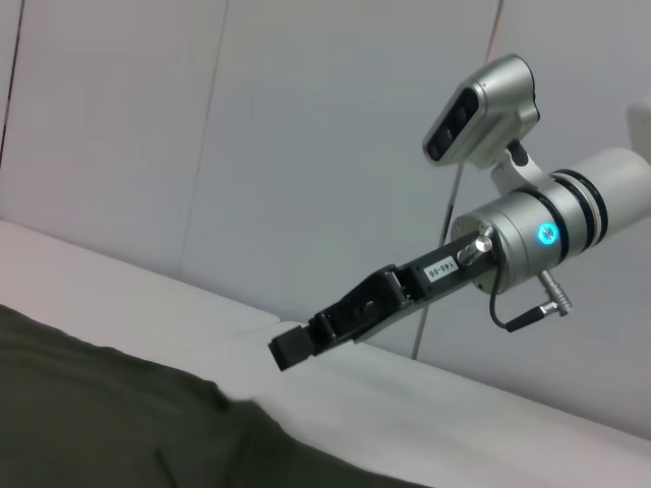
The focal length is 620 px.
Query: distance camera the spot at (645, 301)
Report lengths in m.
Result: 0.701 m from the camera.
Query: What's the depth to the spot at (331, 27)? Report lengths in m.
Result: I'd estimate 0.843 m.
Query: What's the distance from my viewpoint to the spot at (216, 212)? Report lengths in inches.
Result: 36.3 in, roughly.
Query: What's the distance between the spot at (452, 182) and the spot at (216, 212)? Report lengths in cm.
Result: approx 35.1 cm
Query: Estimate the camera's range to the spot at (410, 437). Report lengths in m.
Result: 0.551 m from the camera.
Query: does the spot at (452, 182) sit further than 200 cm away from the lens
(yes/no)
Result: No.
